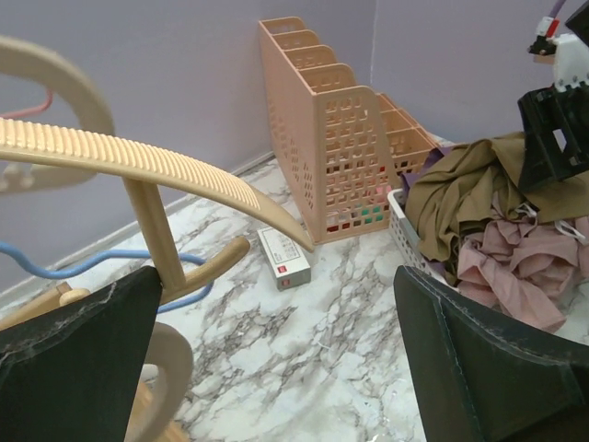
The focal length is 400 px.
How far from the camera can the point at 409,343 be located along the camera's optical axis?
13.1 cm

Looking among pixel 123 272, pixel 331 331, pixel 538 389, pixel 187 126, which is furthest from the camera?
pixel 187 126

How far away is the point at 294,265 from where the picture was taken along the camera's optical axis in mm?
614

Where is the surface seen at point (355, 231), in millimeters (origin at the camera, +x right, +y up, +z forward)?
(107, -19, 696)

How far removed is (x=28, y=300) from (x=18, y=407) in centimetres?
69.5

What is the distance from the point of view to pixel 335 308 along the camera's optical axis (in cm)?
59.2

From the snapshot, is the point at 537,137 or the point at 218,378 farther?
the point at 218,378

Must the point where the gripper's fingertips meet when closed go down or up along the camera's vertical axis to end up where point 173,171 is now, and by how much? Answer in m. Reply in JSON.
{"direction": "up", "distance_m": 0.035}

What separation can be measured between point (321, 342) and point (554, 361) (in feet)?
1.690

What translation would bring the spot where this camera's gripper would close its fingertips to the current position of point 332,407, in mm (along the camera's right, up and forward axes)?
(53, -210, 338)

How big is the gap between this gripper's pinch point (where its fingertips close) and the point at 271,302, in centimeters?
47.1

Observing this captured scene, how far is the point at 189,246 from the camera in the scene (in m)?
0.705

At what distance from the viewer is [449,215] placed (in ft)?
1.769

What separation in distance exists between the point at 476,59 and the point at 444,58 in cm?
7.4

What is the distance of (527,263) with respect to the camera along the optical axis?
48.5cm

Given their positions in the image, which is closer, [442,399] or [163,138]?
[442,399]

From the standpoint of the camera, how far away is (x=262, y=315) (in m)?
0.592

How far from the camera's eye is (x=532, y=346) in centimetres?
7.4

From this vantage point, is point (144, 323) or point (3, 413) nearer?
point (3, 413)

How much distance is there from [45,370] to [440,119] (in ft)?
3.264

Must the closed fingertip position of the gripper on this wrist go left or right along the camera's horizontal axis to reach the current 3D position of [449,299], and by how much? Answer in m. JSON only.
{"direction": "right", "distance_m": 0.047}

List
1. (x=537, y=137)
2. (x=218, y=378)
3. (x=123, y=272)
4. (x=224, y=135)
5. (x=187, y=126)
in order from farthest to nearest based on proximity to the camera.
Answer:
(x=224, y=135)
(x=187, y=126)
(x=123, y=272)
(x=218, y=378)
(x=537, y=137)

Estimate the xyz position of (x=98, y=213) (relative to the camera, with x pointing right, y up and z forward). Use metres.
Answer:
(-0.348, 0.014, 0.705)

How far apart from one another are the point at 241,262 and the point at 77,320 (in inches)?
22.75

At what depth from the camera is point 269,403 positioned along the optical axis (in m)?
0.495

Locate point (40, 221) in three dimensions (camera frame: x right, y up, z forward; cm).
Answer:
(-41.2, -0.1, 64.4)

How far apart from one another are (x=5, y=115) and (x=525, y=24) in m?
0.857
